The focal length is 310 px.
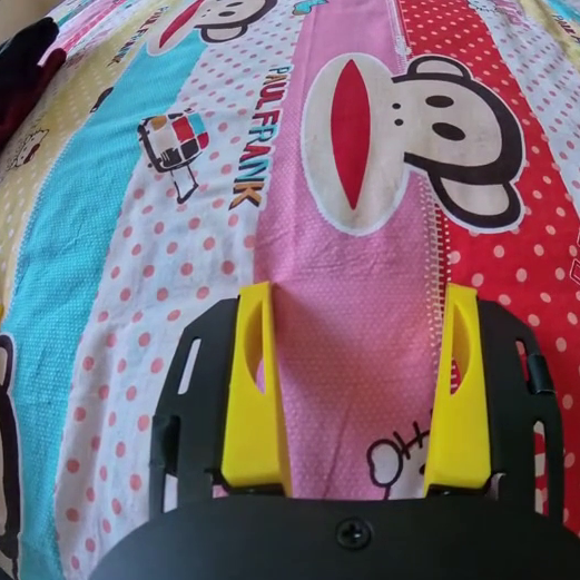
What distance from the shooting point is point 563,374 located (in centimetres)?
12.1

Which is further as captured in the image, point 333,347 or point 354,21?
point 354,21

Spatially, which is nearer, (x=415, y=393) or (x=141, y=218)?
(x=415, y=393)

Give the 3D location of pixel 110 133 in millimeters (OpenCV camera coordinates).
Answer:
(-185, -152, 269)

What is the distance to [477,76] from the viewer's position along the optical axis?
0.223m

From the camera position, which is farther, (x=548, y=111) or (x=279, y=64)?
(x=279, y=64)

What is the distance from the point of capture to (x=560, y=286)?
141 mm

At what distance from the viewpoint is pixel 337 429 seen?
0.137m

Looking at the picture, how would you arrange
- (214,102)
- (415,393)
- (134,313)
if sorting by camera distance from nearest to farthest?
(415,393) < (134,313) < (214,102)

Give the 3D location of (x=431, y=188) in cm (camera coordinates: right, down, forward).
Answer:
(8.9, -6.6, 18.1)

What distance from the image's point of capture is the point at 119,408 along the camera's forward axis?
0.165 m

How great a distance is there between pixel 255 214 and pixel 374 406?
133 millimetres

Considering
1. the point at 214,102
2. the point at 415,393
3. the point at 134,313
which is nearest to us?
the point at 415,393

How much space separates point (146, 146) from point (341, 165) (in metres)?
0.173

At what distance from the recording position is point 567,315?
0.437 feet

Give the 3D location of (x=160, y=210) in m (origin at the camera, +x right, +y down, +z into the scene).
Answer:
(-0.094, -0.055, 0.215)

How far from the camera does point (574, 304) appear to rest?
0.442 feet

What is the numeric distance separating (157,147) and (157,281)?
12.8 centimetres

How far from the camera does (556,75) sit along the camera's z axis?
213 millimetres

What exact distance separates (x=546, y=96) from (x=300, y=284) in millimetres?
309

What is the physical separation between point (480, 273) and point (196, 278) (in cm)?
16.7

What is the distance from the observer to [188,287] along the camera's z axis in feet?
0.615

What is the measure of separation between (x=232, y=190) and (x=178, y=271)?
0.064 metres
